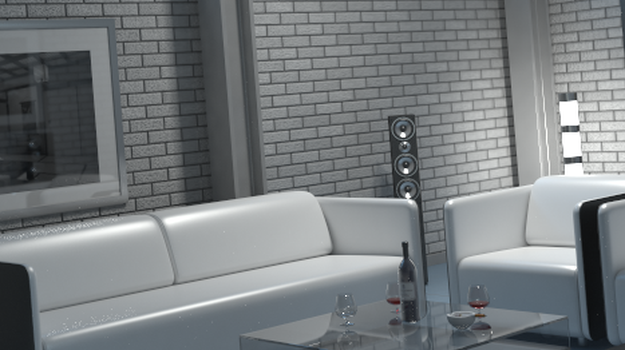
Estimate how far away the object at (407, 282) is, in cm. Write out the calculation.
Opposite edges: (405, 241), (411, 323)
Real size ~ 32.6 cm
Apparent size = sqrt((411 - 405)**2 + (323 - 241)**2) = 82 px
Focal length ~ 1190 px
Distance from the camera = focal length * real size / apparent size = 1190 * 32.6 / 82 = 473.1 cm
